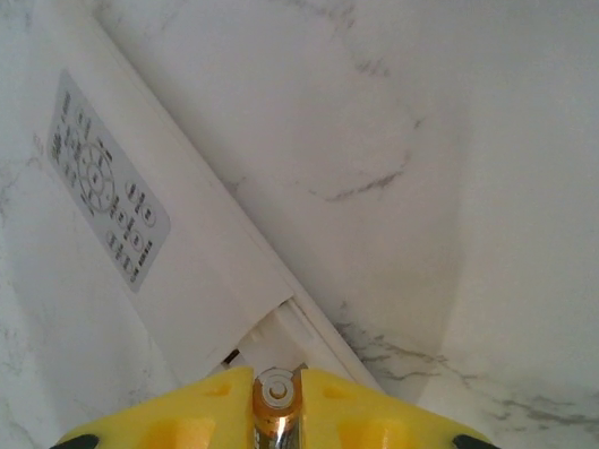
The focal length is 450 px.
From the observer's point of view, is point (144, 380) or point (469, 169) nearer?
point (469, 169)

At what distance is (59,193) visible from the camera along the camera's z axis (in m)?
0.186

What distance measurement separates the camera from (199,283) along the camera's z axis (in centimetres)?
10.6

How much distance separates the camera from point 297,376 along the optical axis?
0.090 meters

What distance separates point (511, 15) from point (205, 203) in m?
0.070

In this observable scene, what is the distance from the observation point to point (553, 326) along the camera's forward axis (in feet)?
0.256

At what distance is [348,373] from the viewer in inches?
3.91

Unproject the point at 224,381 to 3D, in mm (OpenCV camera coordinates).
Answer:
(-14, 29, 82)

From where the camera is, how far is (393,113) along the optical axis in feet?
0.282

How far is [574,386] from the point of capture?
0.078 metres

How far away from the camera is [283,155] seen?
0.105 meters

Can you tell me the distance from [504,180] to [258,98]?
0.057 meters

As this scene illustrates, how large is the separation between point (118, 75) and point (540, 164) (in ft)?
0.336

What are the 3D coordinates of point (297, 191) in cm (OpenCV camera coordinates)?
(-0.1, -0.8, 10.5)

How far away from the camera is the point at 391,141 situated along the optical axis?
0.287ft

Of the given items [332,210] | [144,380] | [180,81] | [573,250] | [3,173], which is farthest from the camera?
[3,173]

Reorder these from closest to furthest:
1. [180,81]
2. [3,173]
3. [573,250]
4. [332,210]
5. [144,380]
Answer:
1. [573,250]
2. [332,210]
3. [180,81]
4. [144,380]
5. [3,173]

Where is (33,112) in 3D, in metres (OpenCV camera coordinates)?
(-0.091, -0.038, 0.147)

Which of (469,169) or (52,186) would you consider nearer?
(469,169)

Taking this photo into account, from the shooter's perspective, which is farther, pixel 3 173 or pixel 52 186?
pixel 3 173

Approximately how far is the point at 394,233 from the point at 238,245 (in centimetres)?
3.5

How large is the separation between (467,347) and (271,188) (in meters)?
0.056

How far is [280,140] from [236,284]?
0.035 meters
